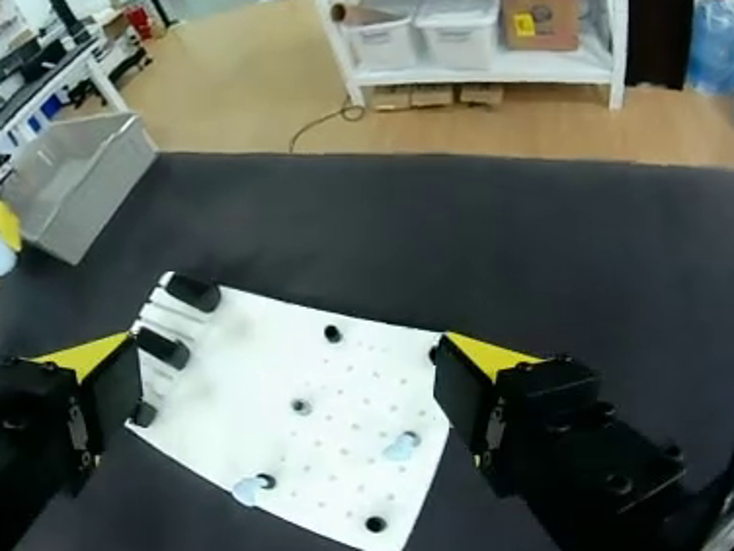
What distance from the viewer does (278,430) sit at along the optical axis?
27.9 cm

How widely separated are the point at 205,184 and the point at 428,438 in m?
0.386

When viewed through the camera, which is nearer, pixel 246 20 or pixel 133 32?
pixel 246 20

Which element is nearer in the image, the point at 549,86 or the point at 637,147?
the point at 637,147

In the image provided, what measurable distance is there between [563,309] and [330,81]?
1.972m

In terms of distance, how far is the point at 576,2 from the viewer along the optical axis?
1.141m

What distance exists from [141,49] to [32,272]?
3.457m

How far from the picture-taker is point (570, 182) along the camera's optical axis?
1.103ft

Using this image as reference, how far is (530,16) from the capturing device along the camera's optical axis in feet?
4.133

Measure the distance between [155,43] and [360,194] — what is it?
4.246 metres

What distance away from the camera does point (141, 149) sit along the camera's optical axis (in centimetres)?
50.7

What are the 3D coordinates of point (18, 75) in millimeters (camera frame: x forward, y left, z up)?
(1331, 1733, 934)

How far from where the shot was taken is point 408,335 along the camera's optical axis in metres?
0.298

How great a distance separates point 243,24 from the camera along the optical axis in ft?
9.210

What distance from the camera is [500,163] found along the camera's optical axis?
37.0 cm

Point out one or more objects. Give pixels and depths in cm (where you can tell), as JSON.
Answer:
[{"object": "box", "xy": [82, 172]}, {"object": "board", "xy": [287, 385], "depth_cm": 29.7}]

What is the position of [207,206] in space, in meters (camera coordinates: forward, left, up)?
(0.446, 0.182, 0.077)

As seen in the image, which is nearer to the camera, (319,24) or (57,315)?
(57,315)
